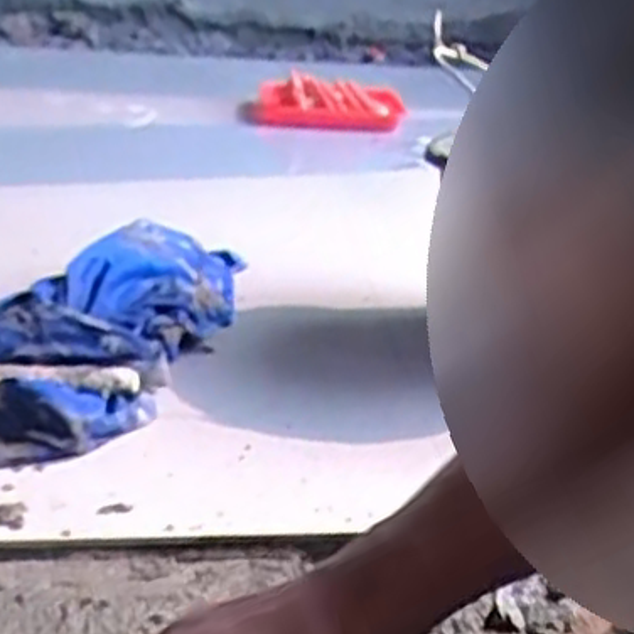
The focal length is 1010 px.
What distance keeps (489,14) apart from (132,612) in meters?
1.985

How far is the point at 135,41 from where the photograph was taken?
7.513 feet

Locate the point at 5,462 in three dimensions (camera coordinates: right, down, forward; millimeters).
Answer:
(-229, 108, 754)

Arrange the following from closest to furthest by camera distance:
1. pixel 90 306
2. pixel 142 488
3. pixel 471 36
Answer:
pixel 142 488 < pixel 90 306 < pixel 471 36

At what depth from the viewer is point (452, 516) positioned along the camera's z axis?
0.382m

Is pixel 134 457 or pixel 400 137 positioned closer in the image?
pixel 134 457

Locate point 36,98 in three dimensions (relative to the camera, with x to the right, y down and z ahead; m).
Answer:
(-0.492, -0.383, 1.808)

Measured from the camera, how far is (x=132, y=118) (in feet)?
5.600

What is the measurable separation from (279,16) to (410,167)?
2.899 feet

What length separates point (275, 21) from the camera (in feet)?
7.654

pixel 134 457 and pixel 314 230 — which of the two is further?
pixel 314 230

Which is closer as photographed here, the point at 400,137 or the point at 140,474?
the point at 140,474

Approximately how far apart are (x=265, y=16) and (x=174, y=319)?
1.548 meters

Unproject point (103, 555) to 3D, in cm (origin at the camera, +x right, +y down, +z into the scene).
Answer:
(-14.3, 16.1, 68.3)

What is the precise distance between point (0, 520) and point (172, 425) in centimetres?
16.7

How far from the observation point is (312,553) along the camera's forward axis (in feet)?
2.286

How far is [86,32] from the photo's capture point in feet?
7.495

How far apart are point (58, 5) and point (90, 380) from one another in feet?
5.644

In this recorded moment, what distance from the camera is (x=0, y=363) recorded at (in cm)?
82.2

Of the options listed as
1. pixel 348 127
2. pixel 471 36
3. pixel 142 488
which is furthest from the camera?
pixel 471 36

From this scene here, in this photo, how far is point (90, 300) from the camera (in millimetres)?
880

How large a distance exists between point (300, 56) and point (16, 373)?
1.680m

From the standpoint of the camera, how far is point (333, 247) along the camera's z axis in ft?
5.116
